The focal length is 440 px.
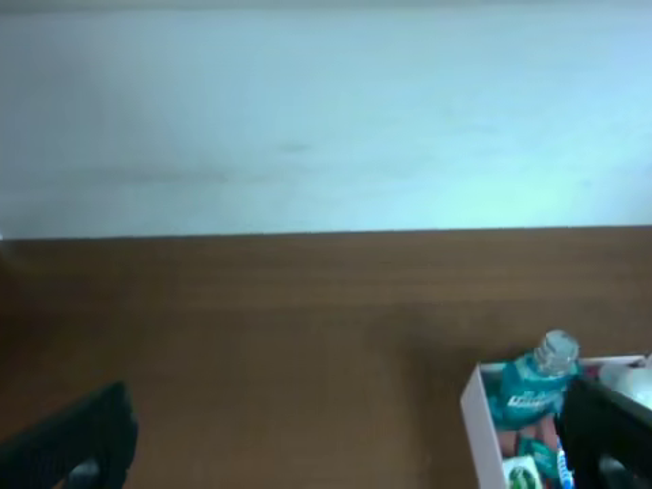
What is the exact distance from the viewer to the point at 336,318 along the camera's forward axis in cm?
63.2

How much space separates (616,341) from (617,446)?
0.624m

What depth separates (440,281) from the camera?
2.190ft

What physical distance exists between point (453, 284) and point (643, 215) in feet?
1.184

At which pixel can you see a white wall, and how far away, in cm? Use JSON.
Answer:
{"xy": [351, 124], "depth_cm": 59.4}

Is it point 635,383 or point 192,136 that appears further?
point 192,136

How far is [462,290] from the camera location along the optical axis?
653mm

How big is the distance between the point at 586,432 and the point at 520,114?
579 millimetres

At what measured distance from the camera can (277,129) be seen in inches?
23.77

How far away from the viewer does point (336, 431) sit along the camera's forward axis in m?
0.524

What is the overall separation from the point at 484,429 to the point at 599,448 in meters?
0.410

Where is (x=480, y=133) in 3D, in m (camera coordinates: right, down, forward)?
(0.214, -0.154, 0.600)

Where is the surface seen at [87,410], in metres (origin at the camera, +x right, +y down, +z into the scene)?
(-0.043, 0.030, 0.082)

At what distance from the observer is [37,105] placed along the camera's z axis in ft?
1.915

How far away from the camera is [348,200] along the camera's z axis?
69.5 centimetres

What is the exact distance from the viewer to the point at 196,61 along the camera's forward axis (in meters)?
0.537

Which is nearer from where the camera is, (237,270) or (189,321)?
(189,321)

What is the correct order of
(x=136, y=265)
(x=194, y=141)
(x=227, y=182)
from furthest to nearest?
(x=136, y=265)
(x=227, y=182)
(x=194, y=141)
